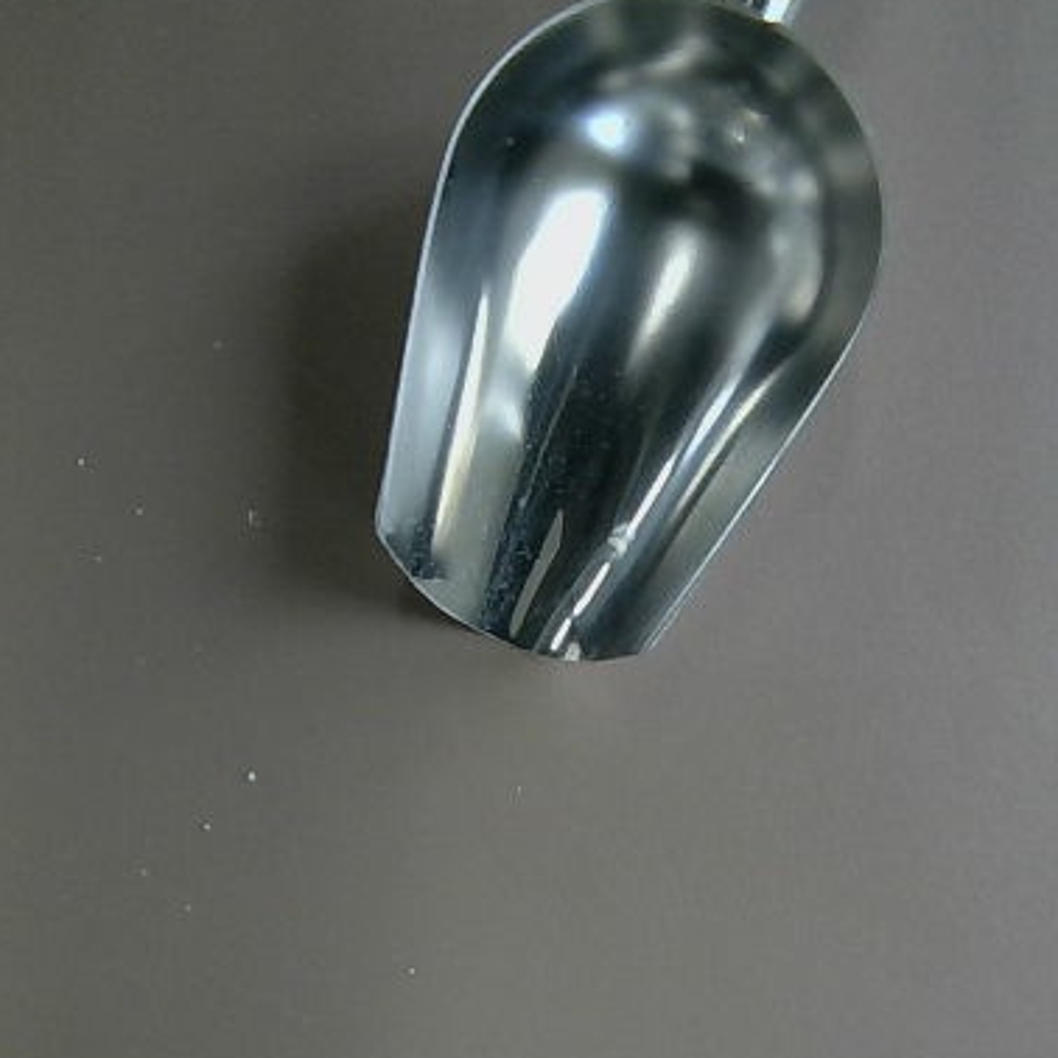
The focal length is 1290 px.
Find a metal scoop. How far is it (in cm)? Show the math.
Position in the image: (645, 275)
Edge pixels: (424, 257), (837, 360)
Apparent size = √((837 − 424)² + (360 − 257)²) = 426 px
Real size ≈ 9.4 cm
Distance = focal length × real size / apparent size = 1290 × 9.4 / 426 = 28.5 cm
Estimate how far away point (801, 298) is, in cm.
29.8
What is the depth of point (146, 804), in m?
0.318
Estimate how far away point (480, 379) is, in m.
0.295
